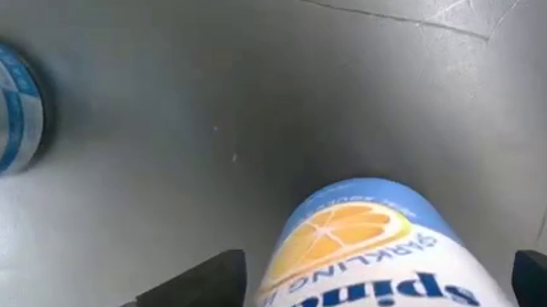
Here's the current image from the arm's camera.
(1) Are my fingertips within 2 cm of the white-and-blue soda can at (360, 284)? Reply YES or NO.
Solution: NO
